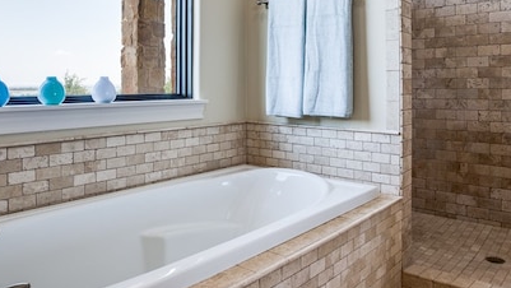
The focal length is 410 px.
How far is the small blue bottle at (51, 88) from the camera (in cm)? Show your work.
Edges: (51, 76), (51, 105)
True size ~ 13.8 cm
Size in pixels = 105 - 76 = 29 px
Distance from the camera = focal length * true size / size in pixels = 410 * 13.8 / 29 = 195.1 cm
